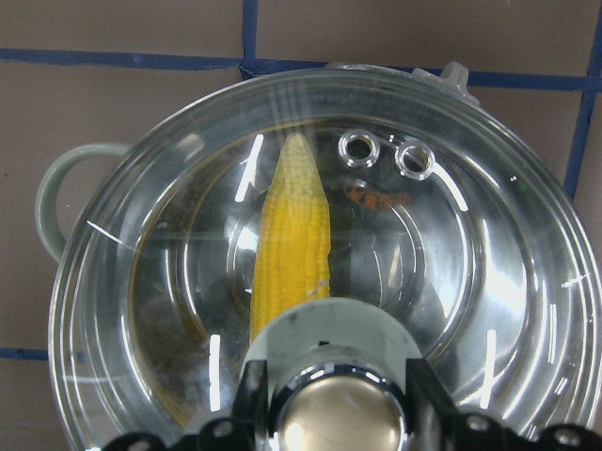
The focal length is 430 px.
**Measure the point at column 100, row 287 to the point at column 86, row 286, straight line. (in cm) Answer in JSON.**
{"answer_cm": 0.7}

**What's the depth to the point at column 168, row 143 in cm? Answer in JSON.**
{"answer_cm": 19.1}

**Report the depth value at the point at column 98, row 387. (in cm) Answer in JSON.**
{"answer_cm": 19.8}

**Say which is more distant from the camera: the point at column 461, row 437 or the point at column 261, row 83. Answer in JSON.**
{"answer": "point at column 261, row 83"}

